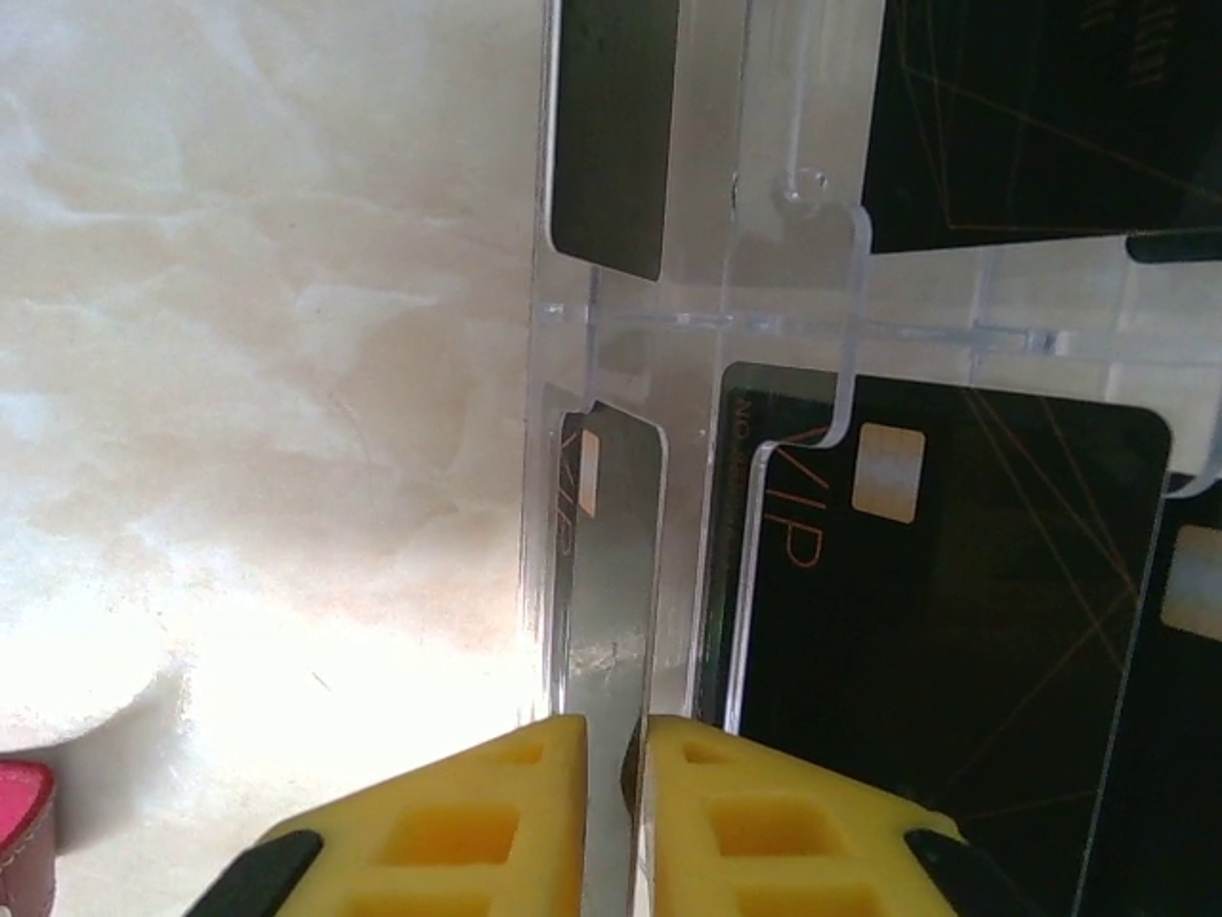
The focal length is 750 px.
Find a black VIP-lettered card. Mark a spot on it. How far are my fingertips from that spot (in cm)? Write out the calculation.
Where the fingertips would meet: at (616, 750), depth ≈ 9.3 cm
Black VIP-lettered card: at (930, 648), depth ≈ 8.4 cm
Forward = object depth − fingertip depth = 8.4 − 9.3 = -0.9 cm
Right of the fingertips ≈ 3.5 cm
Down from the fingertips ≈ -1.5 cm
Straight-line distance = √(forward² + right² + down²) = √((-0.9)² + 3.5² + (-1.5)²) = 3.9 cm
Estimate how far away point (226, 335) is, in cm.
11.8
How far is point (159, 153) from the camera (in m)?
0.111
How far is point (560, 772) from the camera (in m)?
0.074
